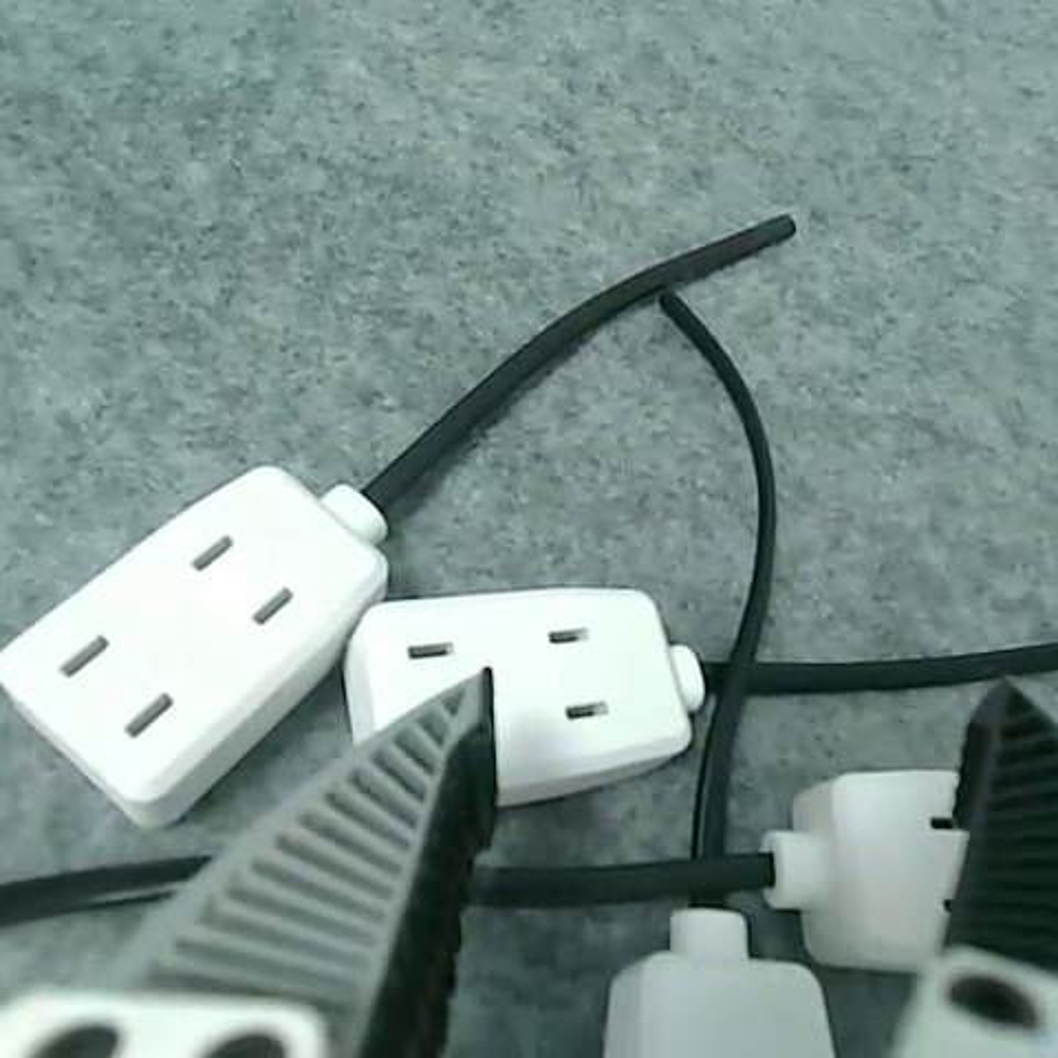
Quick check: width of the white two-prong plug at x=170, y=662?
1.2 in
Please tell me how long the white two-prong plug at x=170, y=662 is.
2.2 in
